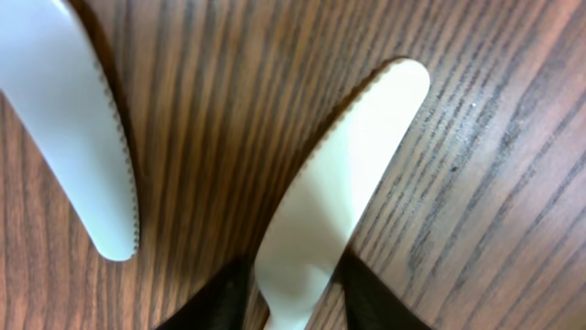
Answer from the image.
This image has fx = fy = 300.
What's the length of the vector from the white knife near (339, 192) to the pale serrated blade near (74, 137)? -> I get 69 mm.
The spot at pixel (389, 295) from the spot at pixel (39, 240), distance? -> Looks like 102 mm.
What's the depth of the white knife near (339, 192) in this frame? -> I'd estimate 79 mm.
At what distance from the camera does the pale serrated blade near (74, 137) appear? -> About 75 mm from the camera.
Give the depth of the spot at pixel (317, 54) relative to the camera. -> I'd estimate 68 mm.
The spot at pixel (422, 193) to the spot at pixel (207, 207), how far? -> About 61 mm, straight-line.
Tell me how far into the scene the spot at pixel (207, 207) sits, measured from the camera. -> Looks like 85 mm.
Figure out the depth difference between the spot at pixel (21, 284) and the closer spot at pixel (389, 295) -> Close to 31 mm.
